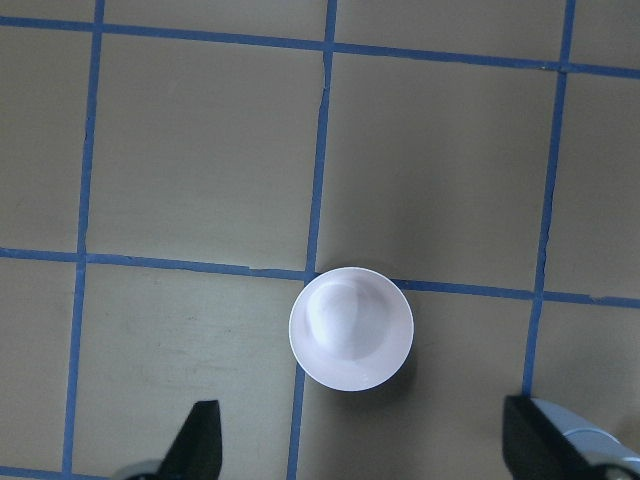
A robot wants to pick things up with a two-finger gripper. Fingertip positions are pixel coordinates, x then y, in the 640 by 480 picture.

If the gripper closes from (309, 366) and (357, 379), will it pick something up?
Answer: No

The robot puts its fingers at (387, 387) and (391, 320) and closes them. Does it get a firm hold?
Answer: No

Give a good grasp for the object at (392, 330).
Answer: [[356, 346], [422, 361]]

